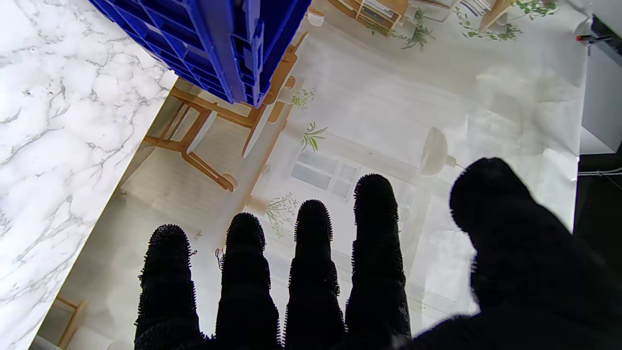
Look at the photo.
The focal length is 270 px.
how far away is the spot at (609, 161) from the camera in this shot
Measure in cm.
Looks like 176.5 cm.
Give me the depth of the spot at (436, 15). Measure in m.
Looks like 0.871 m.
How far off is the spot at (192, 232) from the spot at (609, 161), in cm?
Approximately 261.5 cm.
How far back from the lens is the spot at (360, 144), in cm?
Maybe 67.0 cm.
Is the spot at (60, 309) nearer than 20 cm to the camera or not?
no
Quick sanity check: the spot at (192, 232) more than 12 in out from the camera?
yes
